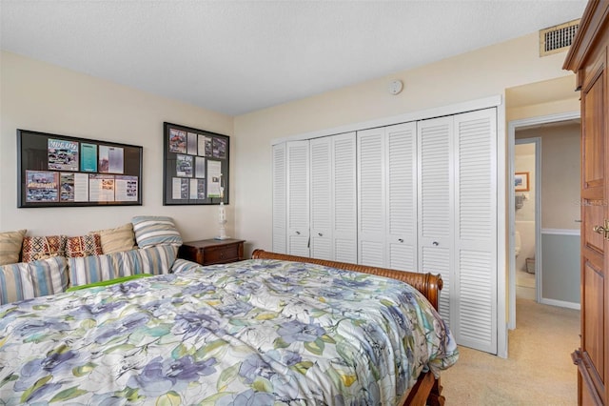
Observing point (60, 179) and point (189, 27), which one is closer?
point (189, 27)

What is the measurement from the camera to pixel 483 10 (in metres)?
2.01

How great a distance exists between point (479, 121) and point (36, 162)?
12.9 ft

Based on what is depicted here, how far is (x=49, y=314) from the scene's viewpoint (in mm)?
1306

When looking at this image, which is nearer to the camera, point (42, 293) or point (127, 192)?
point (42, 293)

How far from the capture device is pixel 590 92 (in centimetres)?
130

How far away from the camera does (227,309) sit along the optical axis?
4.39 feet

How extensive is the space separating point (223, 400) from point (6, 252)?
8.59 feet

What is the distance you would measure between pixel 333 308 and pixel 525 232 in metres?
4.87

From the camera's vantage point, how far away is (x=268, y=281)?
5.64 ft

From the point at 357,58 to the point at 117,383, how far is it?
2790 millimetres

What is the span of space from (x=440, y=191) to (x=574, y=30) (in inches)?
58.2

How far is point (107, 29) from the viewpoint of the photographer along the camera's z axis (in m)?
2.15

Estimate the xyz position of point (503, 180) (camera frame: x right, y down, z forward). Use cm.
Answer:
(165, -19, 237)

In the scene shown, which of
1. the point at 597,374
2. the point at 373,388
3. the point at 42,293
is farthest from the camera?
the point at 42,293

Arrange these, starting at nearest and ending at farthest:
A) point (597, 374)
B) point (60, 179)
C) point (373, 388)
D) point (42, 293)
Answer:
point (373, 388), point (597, 374), point (42, 293), point (60, 179)

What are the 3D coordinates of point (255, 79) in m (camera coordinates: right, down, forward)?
(-0.53, -1.32, 3.07)

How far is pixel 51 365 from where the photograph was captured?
0.90 meters

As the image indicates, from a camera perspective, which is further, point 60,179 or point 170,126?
point 170,126

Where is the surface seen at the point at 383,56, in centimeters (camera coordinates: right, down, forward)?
(72, -133, 260)

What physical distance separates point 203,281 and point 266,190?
94.4 inches

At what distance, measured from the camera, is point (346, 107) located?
3.30 m

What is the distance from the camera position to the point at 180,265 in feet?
9.75
